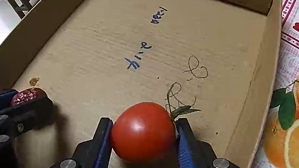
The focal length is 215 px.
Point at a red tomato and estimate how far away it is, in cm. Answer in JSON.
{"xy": [142, 132], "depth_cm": 10.0}
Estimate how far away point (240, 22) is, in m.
0.172
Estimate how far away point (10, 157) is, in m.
0.068
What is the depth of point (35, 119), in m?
0.120
